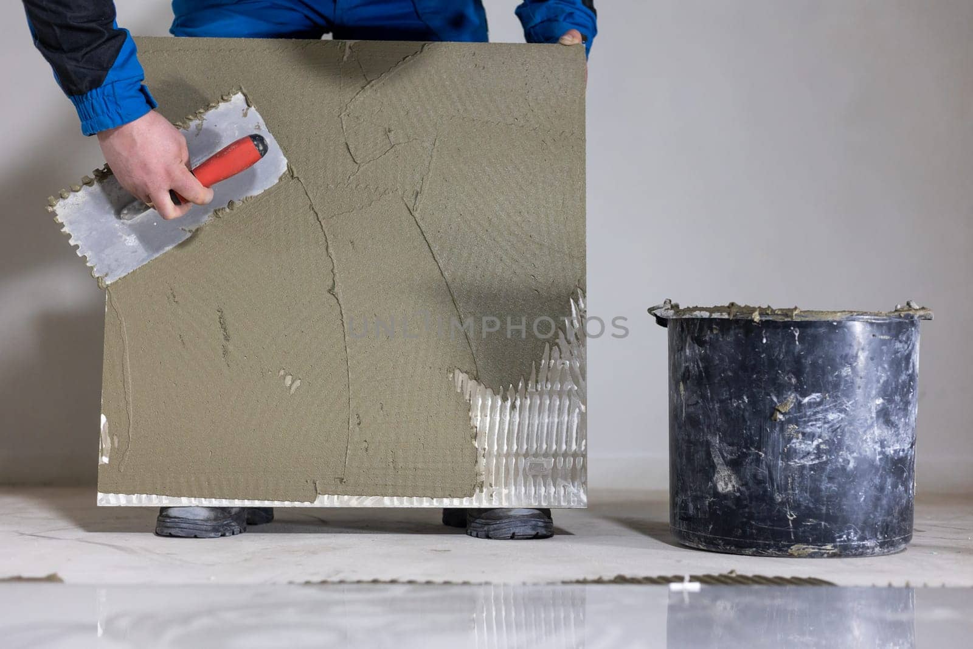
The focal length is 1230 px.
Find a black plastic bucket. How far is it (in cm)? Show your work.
Location: (791, 429)
Edge pixels: (649, 311), (912, 517)
Size in pixels = √((912 − 649)² + (517 − 311)²) = 334 px
Real size ≈ 40.1 cm
Distance from the camera = focal length × real size / size in pixels = 1230 × 40.1 / 334 = 147.7 cm
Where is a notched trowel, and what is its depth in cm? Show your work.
Location: (139, 225)
Edge pixels: (77, 248), (270, 131)
Size in pixels = √((270 − 77)² + (248 − 131)²) = 226 px
Real size ≈ 28.8 cm
Distance from the camera = focal length × real size / size in pixels = 1230 × 28.8 / 226 = 156.7 cm
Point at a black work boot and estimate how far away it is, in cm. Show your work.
Location: (209, 520)
Edge pixels: (155, 524), (272, 517)
Size in pixels = √((272 − 155)² + (524 − 517)²) = 117 px
Real size ≈ 15.0 cm
Distance from the camera = focal length × real size / size in pixels = 1230 × 15.0 / 117 = 157.7 cm
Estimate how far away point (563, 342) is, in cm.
159.1
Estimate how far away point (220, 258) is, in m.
1.59
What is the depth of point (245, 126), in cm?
159.2
